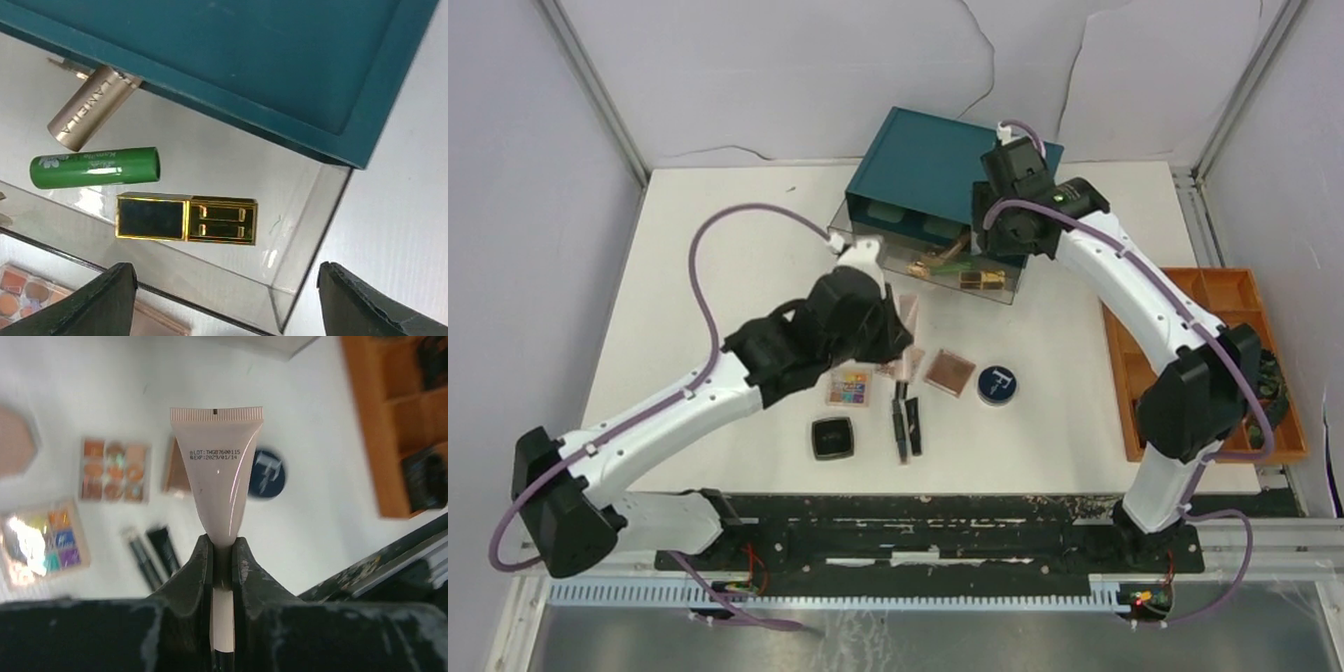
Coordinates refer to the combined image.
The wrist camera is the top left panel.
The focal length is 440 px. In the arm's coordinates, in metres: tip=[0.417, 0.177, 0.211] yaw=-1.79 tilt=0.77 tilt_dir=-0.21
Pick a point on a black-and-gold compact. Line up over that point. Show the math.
Black-and-gold compact: pixel (186, 218)
Spot straight below the gripper: (229, 233)
Gap right in the picture ≈ -0.022 m
Gap up in the picture ≈ 0.008 m
Picture right, in the arm's axes = (cos(yaw), sin(yaw)) = (cos(-1.79), sin(-1.79)) = (-0.217, -0.976)
Picture up, in the arm's axes = (-sin(yaw), cos(yaw)) = (0.976, -0.217)
Move = gap right × picture right + gap up × picture up = -0.022 × (-0.217, -0.976) + 0.008 × (0.976, -0.217) = (0.013, 0.020) m
Target = tip + move = (0.417, 0.177) + (0.013, 0.020) = (0.430, 0.197) m
Length of the move = √(0.013² + 0.020²) = 0.024 m
Lined up before the move (within 0.02 m)? 0.024 ≥ 0.02, so no
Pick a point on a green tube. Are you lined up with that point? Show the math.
Green tube: pixel (94, 168)
Spot straight below the gripper: (229, 233)
Gap right in the picture ≈ -0.070 m
Gap up in the picture ≈ 0.035 m
Picture right, in the arm's axes = (cos(yaw), sin(yaw)) = (cos(-1.79), sin(-1.79)) = (-0.217, -0.976)
Picture up, in the arm's axes = (-sin(yaw), cos(yaw)) = (0.976, -0.217)
Move = gap right × picture right + gap up × picture up = -0.070 × (-0.217, -0.976) + 0.035 × (0.976, -0.217) = (0.049, 0.061) m
Target = tip + move = (0.417, 0.177) + (0.049, 0.061) = (0.466, 0.238) m
Length of the move = √(0.049² + 0.061²) = 0.078 m
Lined up (within 0.02 m)? 0.078 ≥ 0.02, so no
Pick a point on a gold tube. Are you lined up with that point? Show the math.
Gold tube: pixel (91, 107)
Spot straight below the gripper: (229, 233)
Gap right in the picture ≈ -0.071 m
Gap up in the picture ≈ 0.066 m
Picture right, in the arm's axes = (cos(yaw), sin(yaw)) = (cos(-1.79), sin(-1.79)) = (-0.217, -0.976)
Picture up, in the arm's axes = (-sin(yaw), cos(yaw)) = (0.976, -0.217)
Move = gap right × picture right + gap up × picture up = -0.071 × (-0.217, -0.976) + 0.066 × (0.976, -0.217) = (0.080, 0.055) m
Target = tip + move = (0.417, 0.177) + (0.080, 0.055) = (0.497, 0.232) m
Length of the move = √(0.080² + 0.055²) = 0.097 m
Lined up (within 0.02 m)? 0.097 ≥ 0.02, so no
